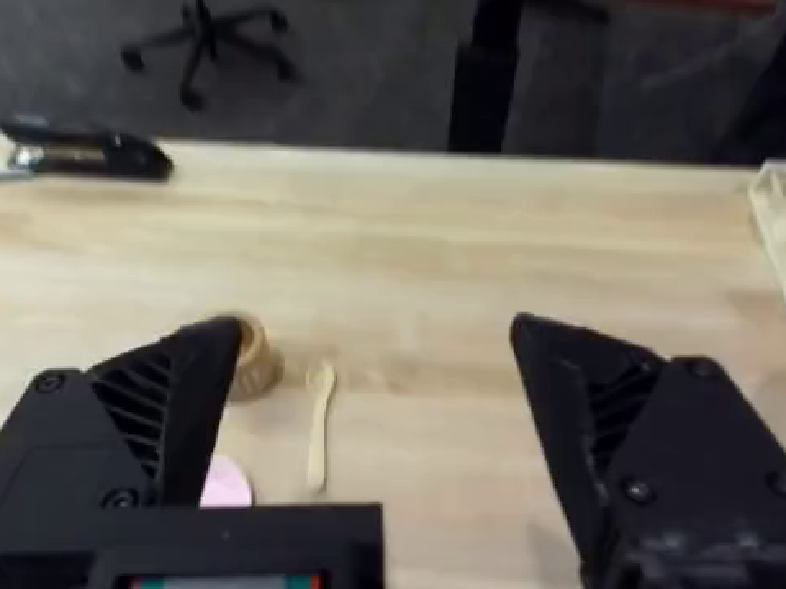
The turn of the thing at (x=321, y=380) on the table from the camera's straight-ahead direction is 5 deg.
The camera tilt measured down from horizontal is 52 deg.
